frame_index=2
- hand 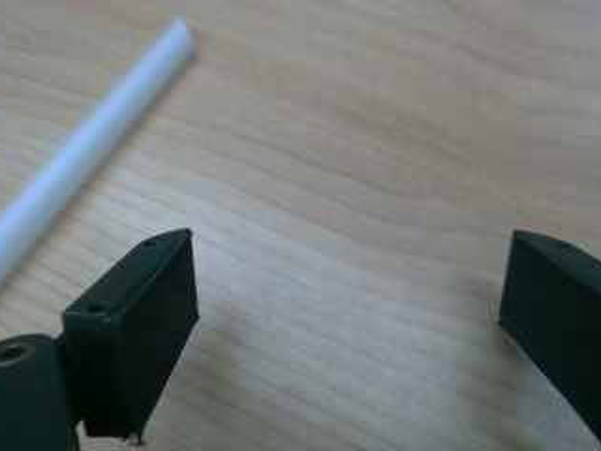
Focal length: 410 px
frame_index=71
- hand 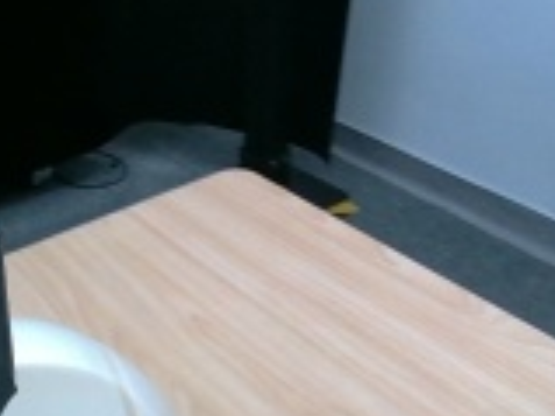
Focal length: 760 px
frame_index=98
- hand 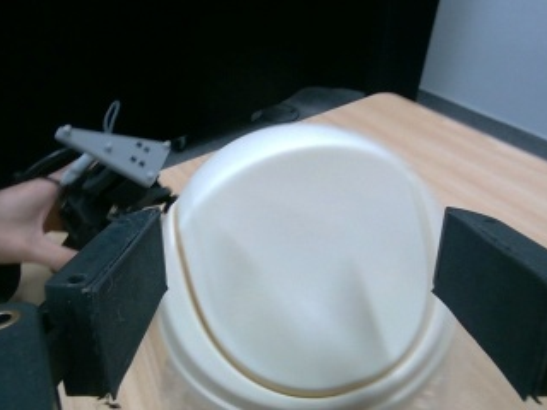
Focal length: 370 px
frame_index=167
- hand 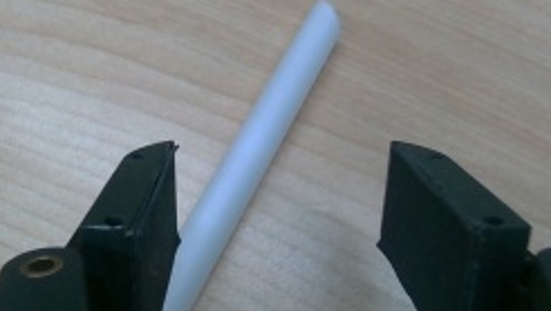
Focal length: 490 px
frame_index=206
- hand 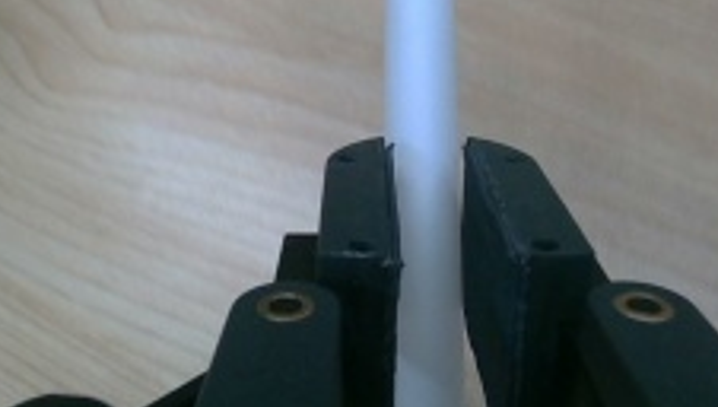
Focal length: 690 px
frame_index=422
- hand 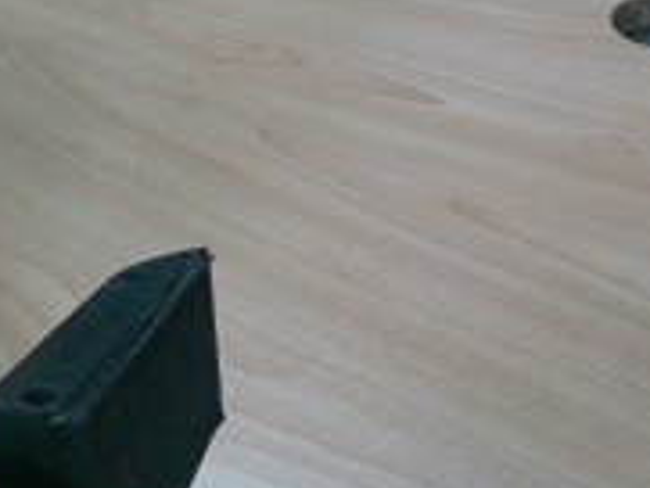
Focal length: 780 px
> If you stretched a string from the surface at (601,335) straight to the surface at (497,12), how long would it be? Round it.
0.20 m
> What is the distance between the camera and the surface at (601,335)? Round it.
0.23 m
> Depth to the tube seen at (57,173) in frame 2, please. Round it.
0.13 m
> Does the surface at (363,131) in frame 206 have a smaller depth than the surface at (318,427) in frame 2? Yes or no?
No
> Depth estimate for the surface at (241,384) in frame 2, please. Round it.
0.10 m
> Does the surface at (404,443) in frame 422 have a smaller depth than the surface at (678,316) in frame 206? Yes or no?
No
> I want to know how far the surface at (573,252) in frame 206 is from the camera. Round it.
0.07 m
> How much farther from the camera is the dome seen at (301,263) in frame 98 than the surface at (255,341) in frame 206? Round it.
0.07 m
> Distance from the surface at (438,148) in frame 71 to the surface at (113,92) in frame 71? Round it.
0.79 m
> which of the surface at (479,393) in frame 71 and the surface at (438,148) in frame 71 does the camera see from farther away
The surface at (438,148) in frame 71
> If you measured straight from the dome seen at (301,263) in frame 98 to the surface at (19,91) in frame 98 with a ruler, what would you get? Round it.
1.28 m
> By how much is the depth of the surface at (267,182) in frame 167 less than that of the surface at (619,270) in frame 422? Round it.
0.10 m
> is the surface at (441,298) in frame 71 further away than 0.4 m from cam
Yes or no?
Yes
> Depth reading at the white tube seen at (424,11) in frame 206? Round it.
0.09 m
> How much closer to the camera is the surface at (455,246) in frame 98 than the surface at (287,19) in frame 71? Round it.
1.51 m
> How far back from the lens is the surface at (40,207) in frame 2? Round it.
0.13 m
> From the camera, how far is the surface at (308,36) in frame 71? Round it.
1.64 m
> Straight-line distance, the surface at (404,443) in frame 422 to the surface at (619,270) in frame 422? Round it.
0.09 m
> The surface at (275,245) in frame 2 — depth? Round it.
0.12 m
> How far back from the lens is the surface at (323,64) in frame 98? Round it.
1.62 m
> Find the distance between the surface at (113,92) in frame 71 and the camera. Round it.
1.69 m
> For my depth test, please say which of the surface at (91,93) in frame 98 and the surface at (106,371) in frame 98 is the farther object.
The surface at (91,93) in frame 98
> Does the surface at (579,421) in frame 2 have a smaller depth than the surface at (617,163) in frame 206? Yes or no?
Yes
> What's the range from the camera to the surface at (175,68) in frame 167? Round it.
0.15 m
